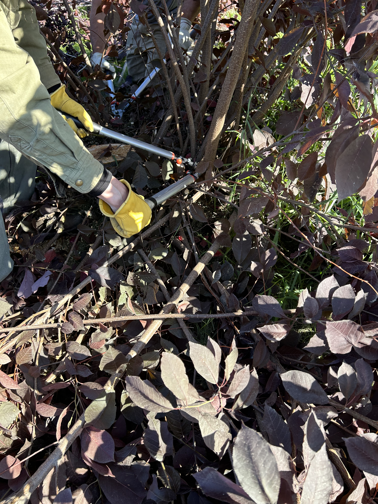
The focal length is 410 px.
camera-to-black rubber grip located at (79, 123) distance - 99.8 cm.
the surface at (348, 391)/the yellow leather glove located at (128, 213) farther from lens - The yellow leather glove located at (128, 213).
the lopper metal handle located at (126, 139) z distance from camera - 98.9 cm.
